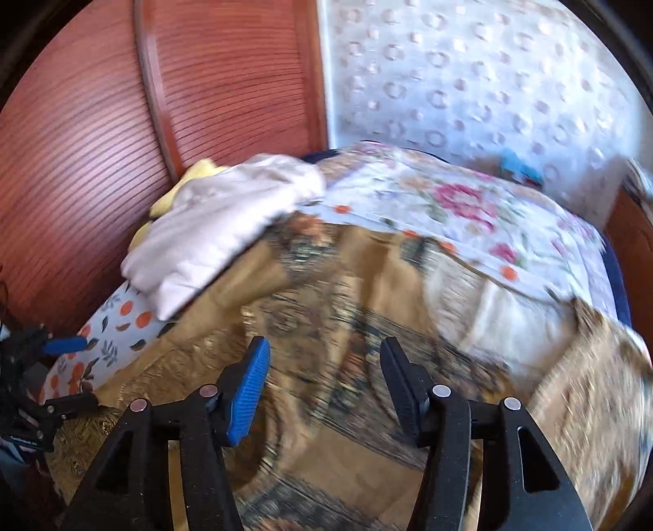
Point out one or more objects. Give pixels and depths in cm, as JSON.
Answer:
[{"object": "floral bedsheet", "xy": [469, 208], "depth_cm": 75.5}]

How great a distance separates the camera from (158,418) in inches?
2.30

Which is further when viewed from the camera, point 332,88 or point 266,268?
point 332,88

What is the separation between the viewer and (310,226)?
9.94 inches

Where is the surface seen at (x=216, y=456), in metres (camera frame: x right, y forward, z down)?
(-0.027, 0.047, 0.044)

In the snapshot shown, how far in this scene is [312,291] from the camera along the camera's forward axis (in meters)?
0.209

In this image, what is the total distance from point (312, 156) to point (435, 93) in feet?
3.643

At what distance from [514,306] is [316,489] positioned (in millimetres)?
218

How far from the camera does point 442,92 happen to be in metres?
1.214

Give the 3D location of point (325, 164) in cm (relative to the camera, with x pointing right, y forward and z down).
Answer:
(-0.2, 92.0, -44.4)

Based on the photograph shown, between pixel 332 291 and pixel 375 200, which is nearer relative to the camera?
pixel 332 291

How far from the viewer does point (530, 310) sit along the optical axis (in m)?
0.178

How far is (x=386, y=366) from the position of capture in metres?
0.097

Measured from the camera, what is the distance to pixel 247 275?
0.696ft

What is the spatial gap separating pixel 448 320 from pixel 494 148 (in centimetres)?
176.6

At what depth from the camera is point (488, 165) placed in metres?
1.368

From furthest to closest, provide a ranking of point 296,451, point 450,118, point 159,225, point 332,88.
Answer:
point 332,88 > point 450,118 > point 159,225 > point 296,451

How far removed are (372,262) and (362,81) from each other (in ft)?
6.303
